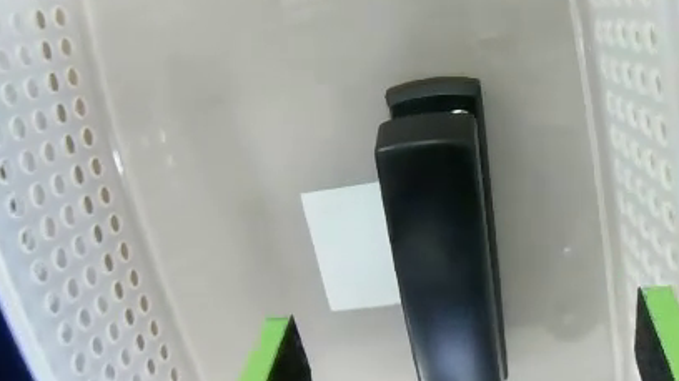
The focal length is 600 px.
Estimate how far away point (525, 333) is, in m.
0.229
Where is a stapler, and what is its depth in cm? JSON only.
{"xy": [441, 263], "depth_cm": 17.9}
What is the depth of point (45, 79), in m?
0.187
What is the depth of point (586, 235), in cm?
21.8
